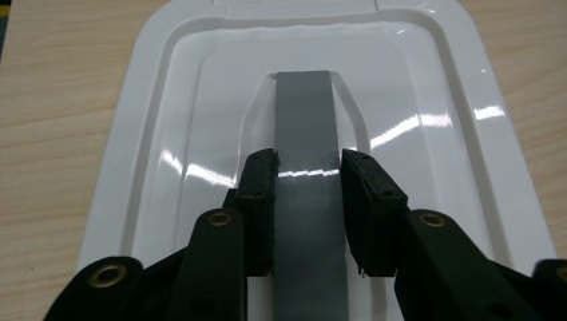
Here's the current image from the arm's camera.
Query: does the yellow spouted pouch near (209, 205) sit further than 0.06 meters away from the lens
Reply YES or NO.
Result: I can't tell, because I don't see any yellow spouted pouch.
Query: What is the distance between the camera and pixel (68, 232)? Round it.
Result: 0.13 meters
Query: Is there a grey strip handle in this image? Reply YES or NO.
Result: YES
